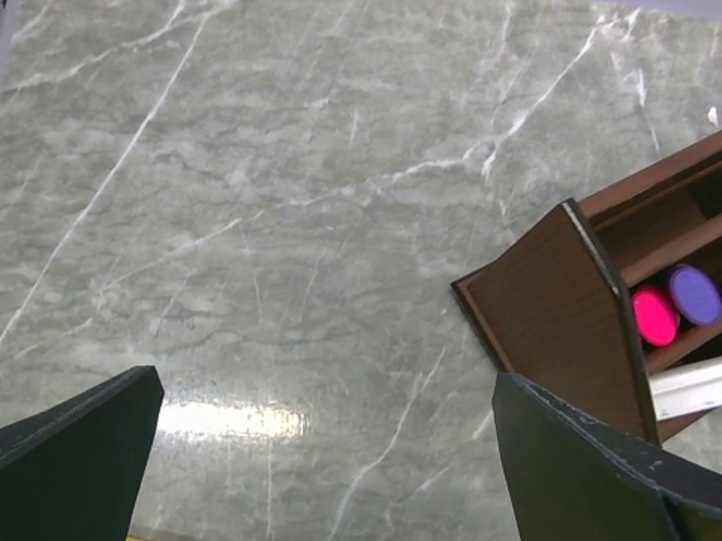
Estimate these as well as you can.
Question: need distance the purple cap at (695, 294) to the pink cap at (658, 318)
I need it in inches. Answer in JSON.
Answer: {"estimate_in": 0.9}

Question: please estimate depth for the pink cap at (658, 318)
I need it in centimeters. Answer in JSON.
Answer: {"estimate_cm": 26.1}

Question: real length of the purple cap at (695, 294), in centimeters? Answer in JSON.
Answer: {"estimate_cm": 2.7}

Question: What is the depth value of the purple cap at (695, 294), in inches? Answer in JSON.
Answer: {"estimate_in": 9.5}

